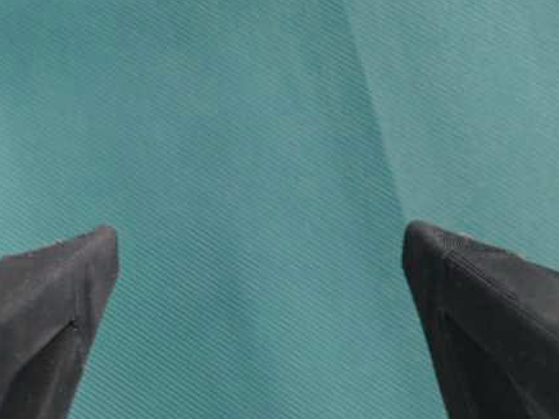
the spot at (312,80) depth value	230 mm
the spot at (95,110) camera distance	232 mm
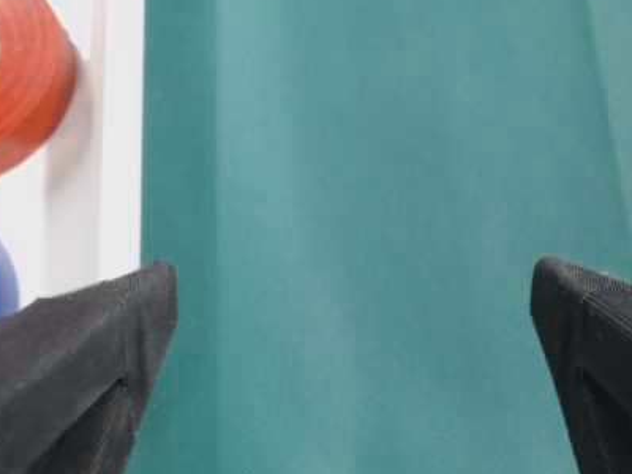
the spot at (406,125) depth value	308 mm
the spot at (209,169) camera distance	309 mm
